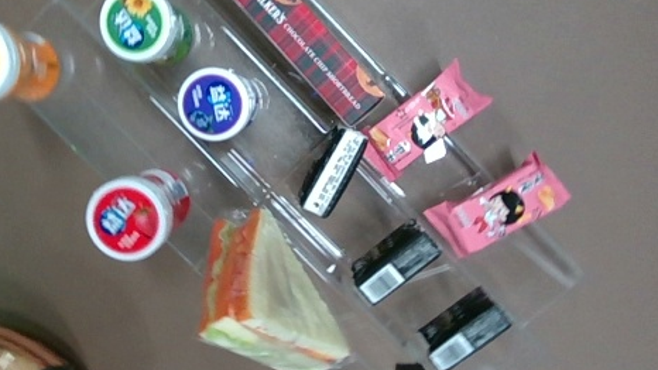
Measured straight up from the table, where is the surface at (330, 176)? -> Around 5.6 inches
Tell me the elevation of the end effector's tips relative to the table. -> Around 16.9 inches
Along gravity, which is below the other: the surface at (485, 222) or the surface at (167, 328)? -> The surface at (167, 328)
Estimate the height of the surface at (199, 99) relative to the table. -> Around 6.7 inches
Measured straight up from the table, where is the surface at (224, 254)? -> Around 7.7 inches
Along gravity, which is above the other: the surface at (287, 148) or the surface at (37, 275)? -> The surface at (287, 148)
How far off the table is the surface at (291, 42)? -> Around 4.4 inches
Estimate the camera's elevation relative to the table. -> Around 22.6 inches
